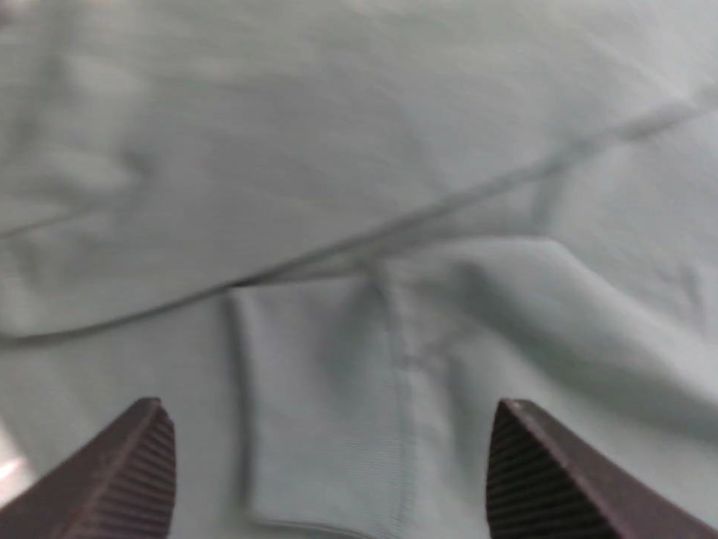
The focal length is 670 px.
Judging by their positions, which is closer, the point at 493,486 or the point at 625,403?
the point at 493,486

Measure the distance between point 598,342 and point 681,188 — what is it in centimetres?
6.2

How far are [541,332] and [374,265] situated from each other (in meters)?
0.063

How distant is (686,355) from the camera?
0.244 metres

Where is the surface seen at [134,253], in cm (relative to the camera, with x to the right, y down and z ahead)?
(-8.1, -0.6, 23.9)

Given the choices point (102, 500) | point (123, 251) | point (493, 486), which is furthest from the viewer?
point (123, 251)

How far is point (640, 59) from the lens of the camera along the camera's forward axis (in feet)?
0.815

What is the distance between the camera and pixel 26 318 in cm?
24.1

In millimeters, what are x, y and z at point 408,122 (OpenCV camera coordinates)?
(18, -53, 247)

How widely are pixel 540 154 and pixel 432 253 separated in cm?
5.2

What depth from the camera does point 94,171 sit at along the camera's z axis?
245 millimetres

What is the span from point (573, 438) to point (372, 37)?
7.34 inches

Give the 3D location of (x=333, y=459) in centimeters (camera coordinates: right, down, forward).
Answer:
(-0.9, 6.8, 24.0)

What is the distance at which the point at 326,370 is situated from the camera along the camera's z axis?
0.242 meters

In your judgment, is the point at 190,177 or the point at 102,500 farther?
the point at 190,177

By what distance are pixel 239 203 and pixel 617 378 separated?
0.483 feet

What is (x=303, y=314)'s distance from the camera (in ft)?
0.798

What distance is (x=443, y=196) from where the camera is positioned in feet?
0.805

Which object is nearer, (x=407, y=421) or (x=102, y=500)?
(x=102, y=500)

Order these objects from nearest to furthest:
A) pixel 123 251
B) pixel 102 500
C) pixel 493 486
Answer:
pixel 102 500 < pixel 493 486 < pixel 123 251

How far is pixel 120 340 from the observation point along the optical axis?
241 millimetres

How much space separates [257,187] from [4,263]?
9.7cm

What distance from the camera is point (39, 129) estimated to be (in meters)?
0.246
